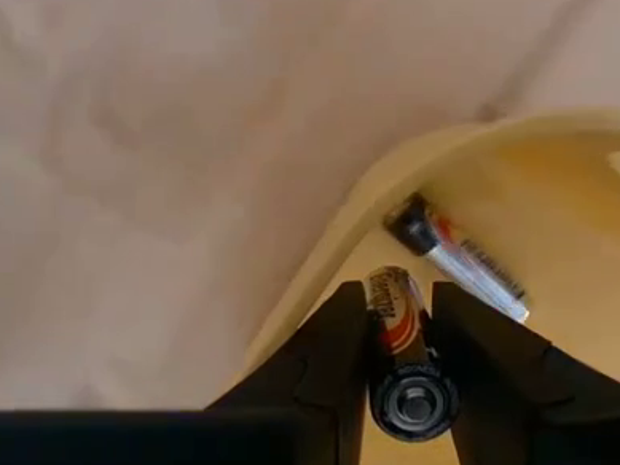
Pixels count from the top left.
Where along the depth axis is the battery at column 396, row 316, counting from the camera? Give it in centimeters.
About 9.2 cm.

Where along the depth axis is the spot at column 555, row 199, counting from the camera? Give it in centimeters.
About 15.1 cm.

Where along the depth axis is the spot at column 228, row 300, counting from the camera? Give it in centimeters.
About 16.6 cm.

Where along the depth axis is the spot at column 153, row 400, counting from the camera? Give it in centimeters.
About 18.1 cm.

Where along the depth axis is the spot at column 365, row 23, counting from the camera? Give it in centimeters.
About 13.2 cm.

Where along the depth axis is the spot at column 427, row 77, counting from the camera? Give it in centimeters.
About 13.8 cm.

